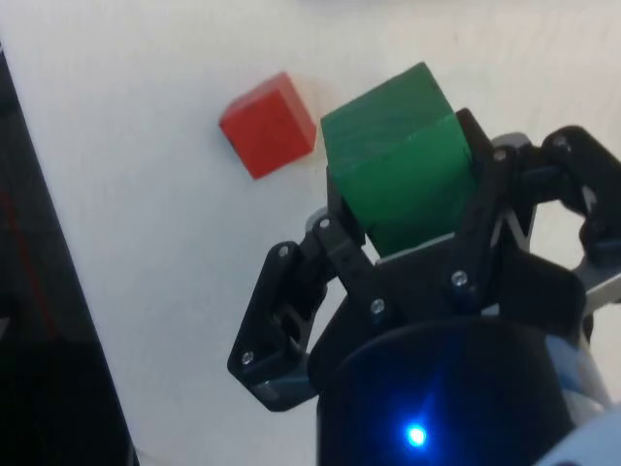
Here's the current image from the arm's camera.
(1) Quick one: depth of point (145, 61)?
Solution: 43.3 cm.
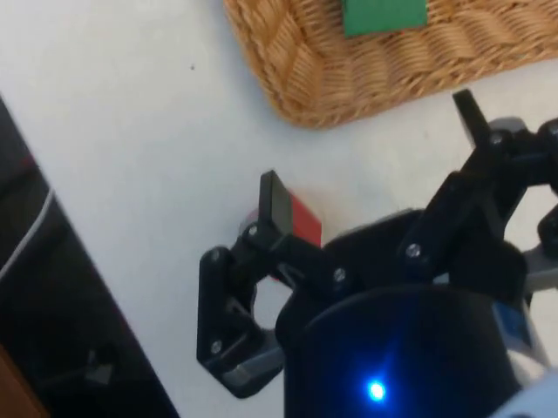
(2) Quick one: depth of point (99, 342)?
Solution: 163.9 cm.
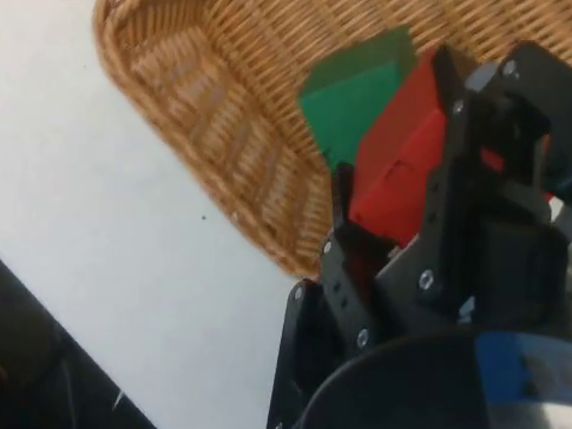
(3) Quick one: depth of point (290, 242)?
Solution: 38.6 cm.
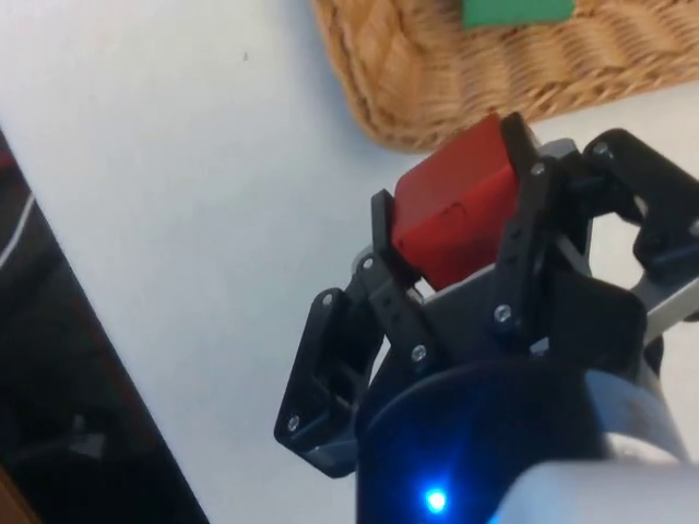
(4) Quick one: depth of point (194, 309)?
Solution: 47.9 cm.
